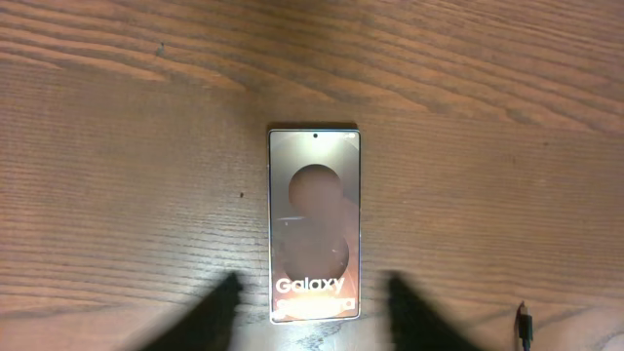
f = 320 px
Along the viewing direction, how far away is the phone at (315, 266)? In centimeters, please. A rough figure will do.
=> 27 centimeters
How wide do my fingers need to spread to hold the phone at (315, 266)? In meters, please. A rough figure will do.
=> 0.08 meters
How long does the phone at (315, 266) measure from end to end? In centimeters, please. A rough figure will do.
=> 16 centimeters
